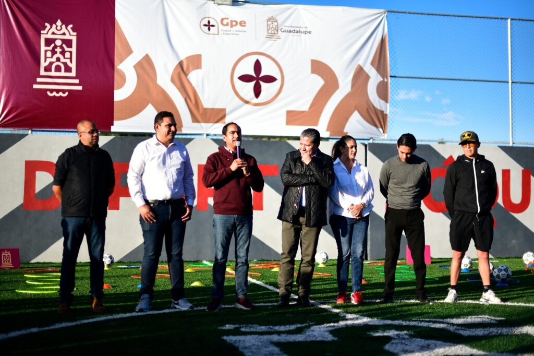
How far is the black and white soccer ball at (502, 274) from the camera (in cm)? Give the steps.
Edges: (492, 273), (511, 273)
True span ≈ 28.2 cm
Span in pixels = 511 - 492 = 19 px
Focal length ≈ 550 px
Distance from the camera = focal length × true span / span in pixels = 550 × 28.2 / 19 = 816.3 cm
